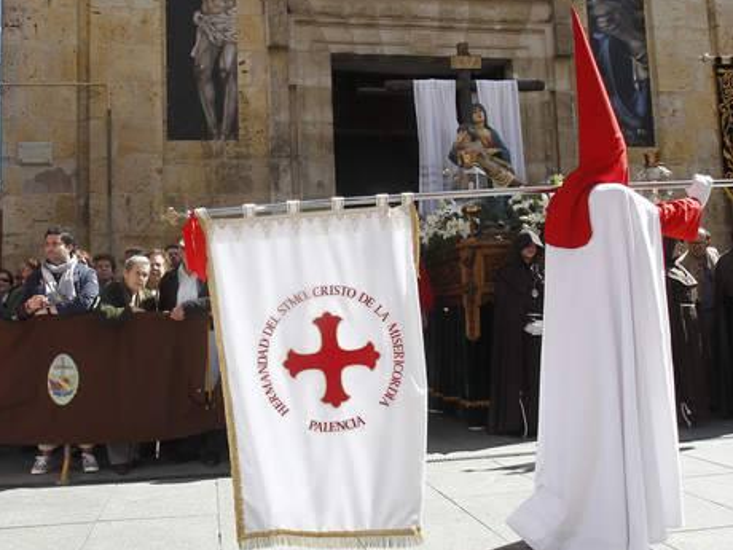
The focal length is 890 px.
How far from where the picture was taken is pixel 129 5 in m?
13.1

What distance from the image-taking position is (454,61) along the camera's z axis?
11.9 meters

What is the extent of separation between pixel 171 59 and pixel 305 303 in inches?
384

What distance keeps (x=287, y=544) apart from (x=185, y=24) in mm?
10561

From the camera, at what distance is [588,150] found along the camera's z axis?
4476 mm

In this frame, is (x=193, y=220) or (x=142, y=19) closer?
(x=193, y=220)

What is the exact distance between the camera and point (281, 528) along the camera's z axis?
4.32 m

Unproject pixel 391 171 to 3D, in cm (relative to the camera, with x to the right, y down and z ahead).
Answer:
(48, -205, 1750)

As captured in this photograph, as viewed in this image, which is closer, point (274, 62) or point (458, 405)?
point (458, 405)

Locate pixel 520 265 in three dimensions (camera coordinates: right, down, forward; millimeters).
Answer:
(1405, -92, 8231)

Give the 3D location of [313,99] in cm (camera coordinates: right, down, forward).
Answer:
(-83, -273, 1372)

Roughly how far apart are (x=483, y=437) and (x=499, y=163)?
5.16 metres

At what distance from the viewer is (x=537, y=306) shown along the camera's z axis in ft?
26.8

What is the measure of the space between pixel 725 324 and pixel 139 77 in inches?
342

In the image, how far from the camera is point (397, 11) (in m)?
14.1

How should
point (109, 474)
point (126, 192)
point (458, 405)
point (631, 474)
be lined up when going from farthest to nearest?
point (126, 192) → point (458, 405) → point (109, 474) → point (631, 474)

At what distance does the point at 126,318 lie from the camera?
720 centimetres

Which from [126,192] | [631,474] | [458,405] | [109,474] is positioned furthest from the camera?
[126,192]

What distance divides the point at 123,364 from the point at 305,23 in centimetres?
809

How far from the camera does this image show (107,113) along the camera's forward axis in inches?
507

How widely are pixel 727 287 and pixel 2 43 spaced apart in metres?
10.2

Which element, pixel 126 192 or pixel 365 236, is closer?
pixel 365 236

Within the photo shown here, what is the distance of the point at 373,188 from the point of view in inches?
678
